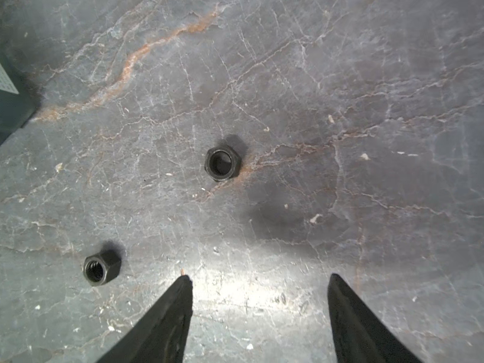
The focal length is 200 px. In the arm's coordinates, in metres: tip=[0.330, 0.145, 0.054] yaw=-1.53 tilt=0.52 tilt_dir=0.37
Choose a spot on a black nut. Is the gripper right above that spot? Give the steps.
Black nut: at (102, 265)
Spot straight below the gripper: (269, 255)
Error right in the image ≈ -0.117 m
Error up in the image ≈ -0.009 m
Image right, in the arm's axes = (cos(yaw), sin(yaw)) = (cos(-1.53), sin(-1.53)) = (0.041, -0.999)
Image up, in the arm's axes = (-sin(yaw), cos(yaw)) = (0.999, 0.041)
Move = error right × image right + error up × image up = -0.117 × (0.041, -0.999) + (-0.009) × (0.999, 0.041) = (-0.014, 0.117) m
Goal = tip + move = (0.330, 0.145) + (-0.014, 0.117) = (0.316, 0.262) m
Length of the move = √((-0.014)² + 0.117²) = 0.118 m
Lined up (within 0.02 m)? 0.118 ≥ 0.02, so no
